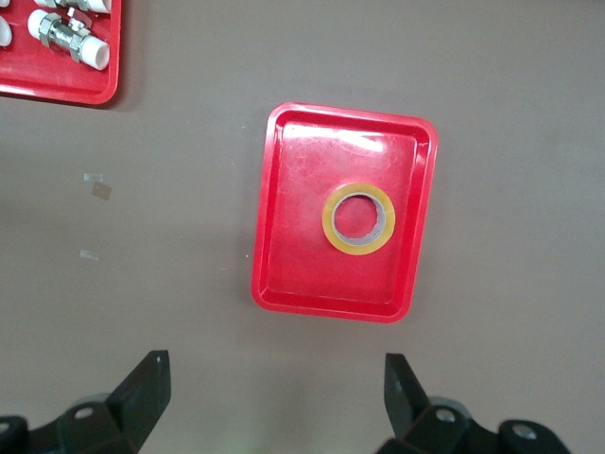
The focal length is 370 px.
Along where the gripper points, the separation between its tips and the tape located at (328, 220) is 407 mm.
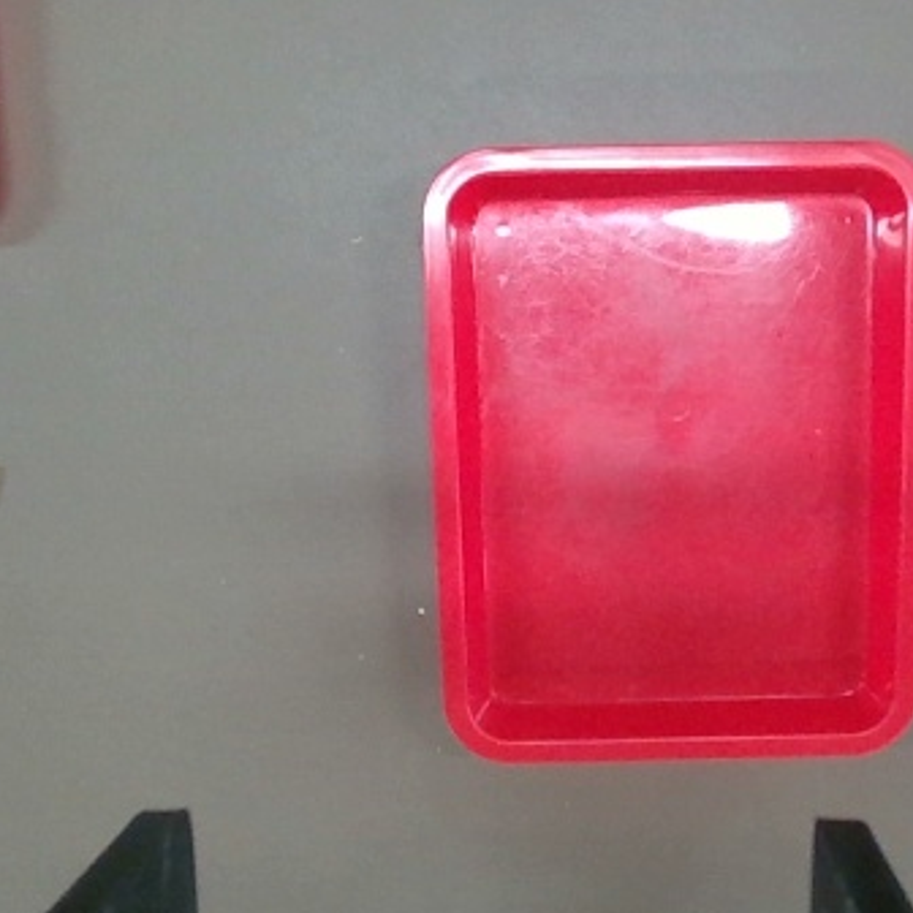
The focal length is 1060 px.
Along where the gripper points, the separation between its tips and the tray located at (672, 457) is 429 mm.
